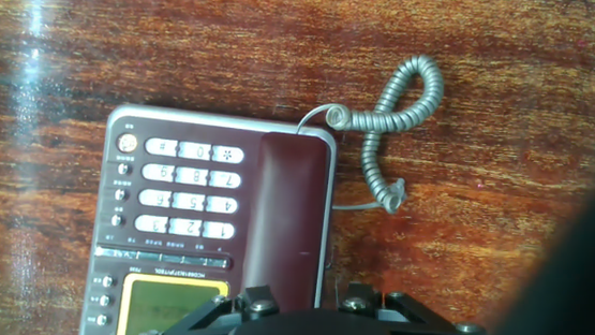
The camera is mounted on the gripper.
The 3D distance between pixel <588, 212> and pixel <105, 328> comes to 14.8 inches.
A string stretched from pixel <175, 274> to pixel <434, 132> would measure 8.7 inches.
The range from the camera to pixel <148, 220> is 13.6 inches.
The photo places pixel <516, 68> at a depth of 14.4 inches.
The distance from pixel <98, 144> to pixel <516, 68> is 12.8 inches.
